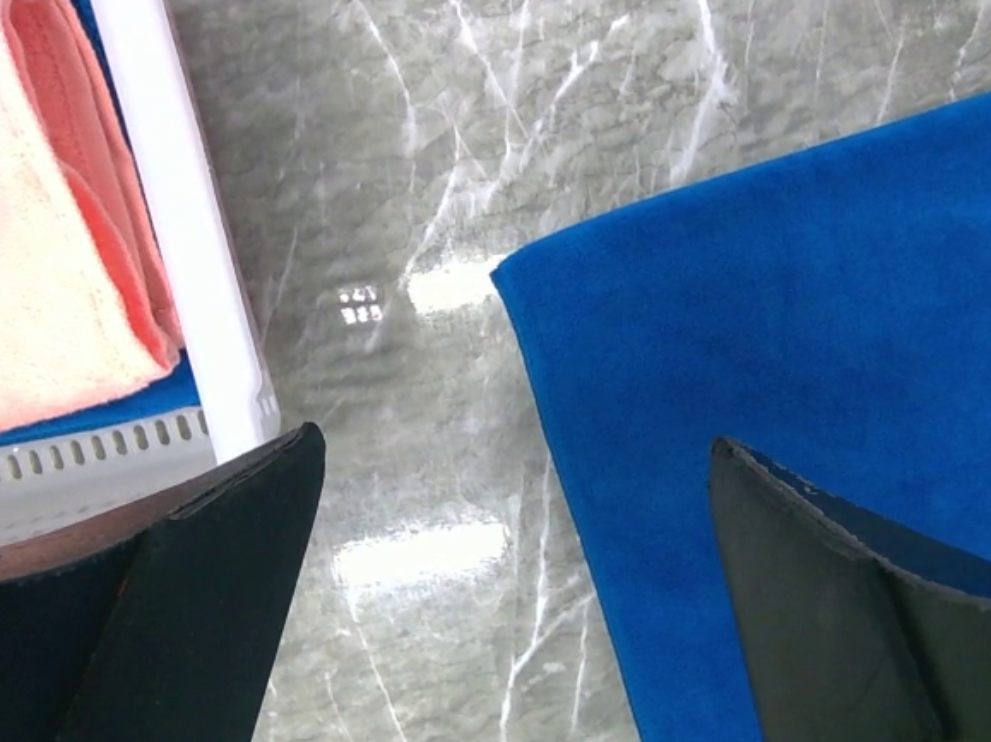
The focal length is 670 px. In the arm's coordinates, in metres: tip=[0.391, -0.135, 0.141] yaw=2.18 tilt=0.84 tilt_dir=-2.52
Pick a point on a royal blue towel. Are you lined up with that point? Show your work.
Royal blue towel: at (860, 305)
Going straight down, the gripper lands at: (532, 399)
Gap right in the image: about 0.130 m
Gap up in the image: about 0.039 m
Image right, in the arm's axes = (cos(yaw), sin(yaw)) = (cos(2.18), sin(2.18)) = (-0.572, 0.820)
Image up, in the arm's axes = (-sin(yaw), cos(yaw)) = (-0.820, -0.572)
Move = gap right * image right + gap up * image up = 0.130 * (-0.572, 0.820) + 0.039 * (-0.820, -0.572) = (-0.106, 0.084) m
Goal = tip + move = (0.391, -0.135) + (-0.106, 0.084) = (0.285, -0.051) m
Distance to move = sqrt((-0.106)^2 + 0.084^2) = 0.135 m
Lined up (within 0.02 m)? 0.135 >= 0.02, so no
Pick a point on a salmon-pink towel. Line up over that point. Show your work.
Salmon-pink towel: at (88, 330)
Going straight down, the gripper lands at: (532, 399)
Gap right in the image: about -0.123 m
Gap up in the image: about 0.025 m
Image right, in the arm's axes = (cos(yaw), sin(yaw)) = (cos(2.18), sin(2.18)) = (-0.572, 0.820)
Image up, in the arm's axes = (-sin(yaw), cos(yaw)) = (-0.820, -0.572)
Move = gap right * image right + gap up * image up = -0.123 * (-0.572, 0.820) + 0.025 * (-0.820, -0.572) = (0.050, -0.115) m
Goal = tip + move = (0.391, -0.135) + (0.050, -0.115) = (0.441, -0.250) m
Distance to move = sqrt(0.050^2 + (-0.115)^2) = 0.125 m
Lined up already (within 0.02 m)? 0.125 >= 0.02, so no
